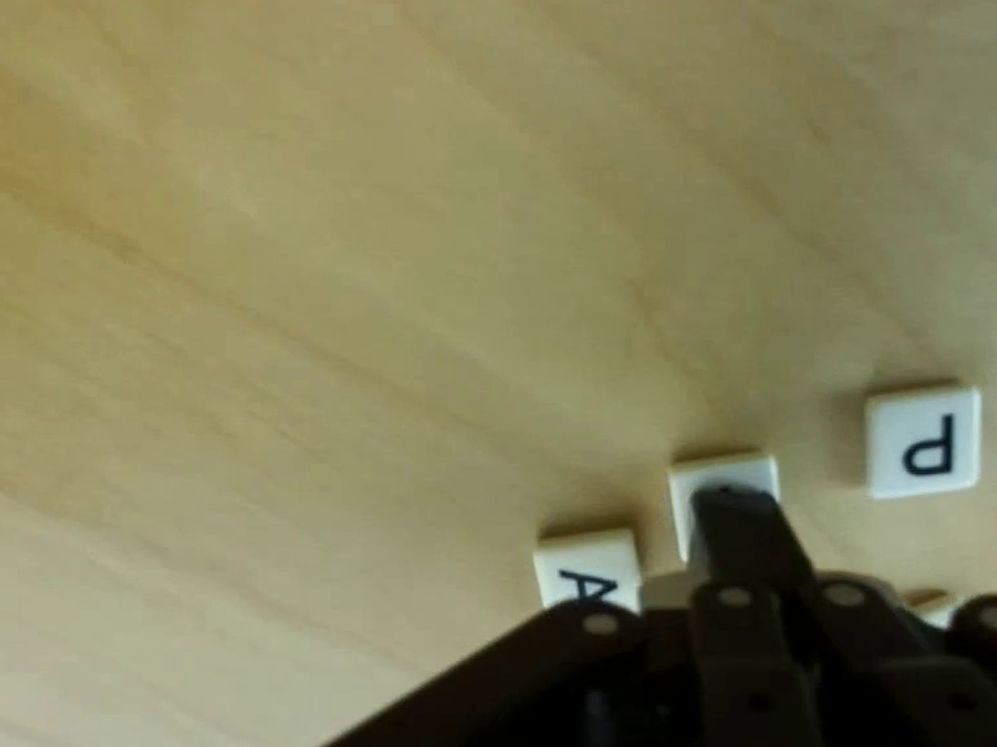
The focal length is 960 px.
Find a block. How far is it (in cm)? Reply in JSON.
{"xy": [923, 421], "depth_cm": 16.3}
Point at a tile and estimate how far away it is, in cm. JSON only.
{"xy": [749, 469], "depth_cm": 16.9}
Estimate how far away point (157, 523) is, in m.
0.18
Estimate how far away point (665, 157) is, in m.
0.15
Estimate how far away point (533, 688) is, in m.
0.11
